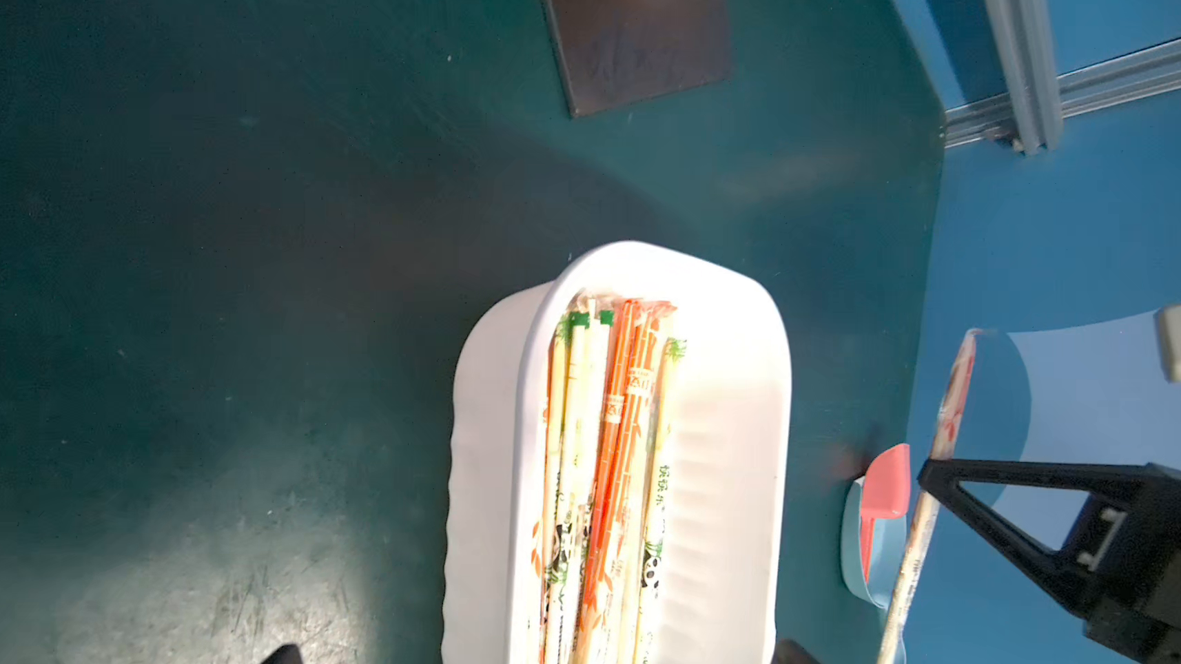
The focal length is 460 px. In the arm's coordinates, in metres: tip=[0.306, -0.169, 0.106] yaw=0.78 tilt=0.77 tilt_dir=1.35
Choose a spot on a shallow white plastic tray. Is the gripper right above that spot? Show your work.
Shallow white plastic tray: pixel (723, 519)
Where the gripper would land: (380, 504)
Offset right in the picture ≈ 0.162 m
Offset up in the picture ≈ -0.034 m
Picture right, in the arm's axes = (cos(yaw), sin(yaw)) = (cos(0.78), sin(0.78)) = (0.711, 0.703)
Picture up, in the arm's axes = (-sin(yaw), cos(yaw)) = (-0.703, 0.711)
Move = offset right * picture right + offset up * picture up = 0.162 * (0.711, 0.703) + (-0.034) * (-0.703, 0.711) = (0.139, 0.090) m
Target = tip + move = (0.306, -0.169) + (0.139, 0.090) = (0.445, -0.079) m
Distance to move = sqrt(0.139^2 + 0.090^2) = 0.166 m
Lined up (within 0.02 m)? 0.166 >= 0.02, so no
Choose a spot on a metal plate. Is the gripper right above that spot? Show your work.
Metal plate: pixel (640, 34)
Where the gripper would land: (380, 504)
Offset right in the picture ≈ 0.130 m
Offset up in the picture ≈ 0.191 m
Picture right, in the arm's axes = (cos(yaw), sin(yaw)) = (cos(0.78), sin(0.78)) = (0.711, 0.703)
Picture up, in the arm's axes = (-sin(yaw), cos(yaw)) = (-0.703, 0.711)
Move = offset right * picture right + offset up * picture up = 0.130 * (0.711, 0.703) + 0.191 * (-0.703, 0.711) = (-0.042, 0.227) m
Target = tip + move = (0.306, -0.169) + (-0.042, 0.227) = (0.264, 0.058) m
Distance to move = sqrt((-0.042)^2 + 0.227^2) = 0.231 m
Lined up (within 0.02 m)? 0.231 >= 0.02, so no
